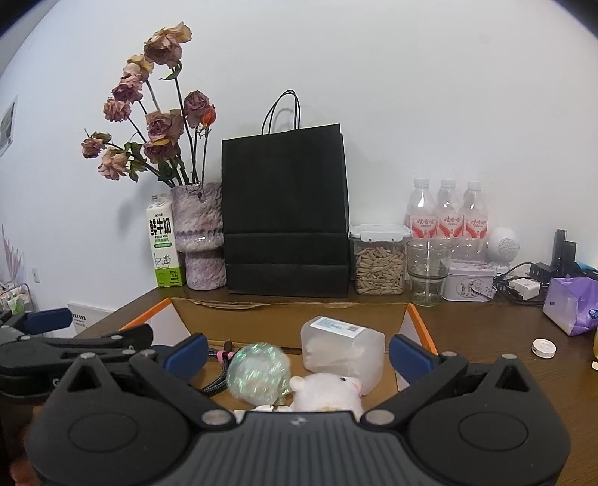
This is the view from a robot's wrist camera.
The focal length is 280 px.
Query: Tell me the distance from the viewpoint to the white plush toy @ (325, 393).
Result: That's 20.9 cm.
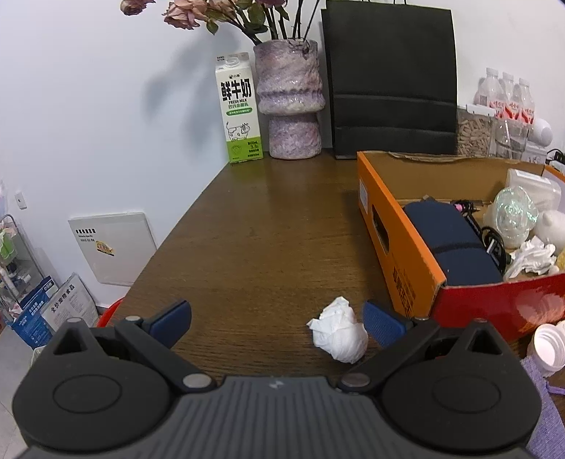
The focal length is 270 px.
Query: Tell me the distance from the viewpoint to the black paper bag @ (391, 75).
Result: That's 42.2 cm.
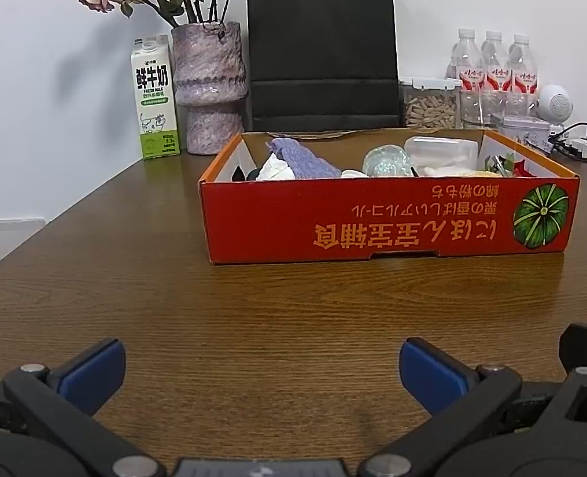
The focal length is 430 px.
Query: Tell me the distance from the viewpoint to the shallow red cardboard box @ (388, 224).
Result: That's 33.9 cm.
